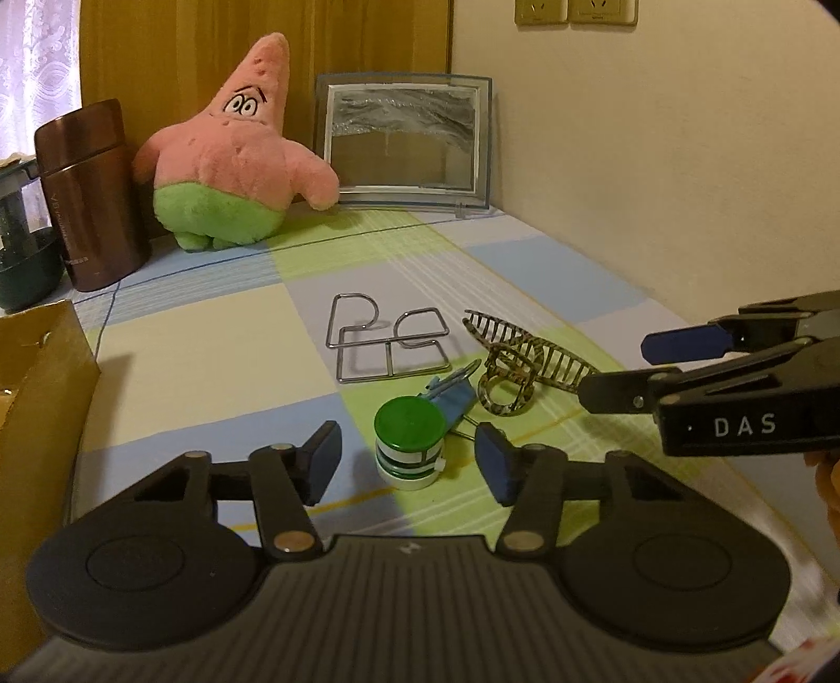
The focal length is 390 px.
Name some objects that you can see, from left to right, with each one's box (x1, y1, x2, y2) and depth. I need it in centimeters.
1. pink starfish plush toy: [133, 33, 339, 251], 31.6 cm
2. glass picture frame: [314, 73, 492, 212], 43.4 cm
3. green lid small jar: [374, 396, 447, 490], 15.7 cm
4. blue binder clip: [418, 359, 481, 429], 20.1 cm
5. white electrical socket: [514, 0, 569, 26], 32.3 cm

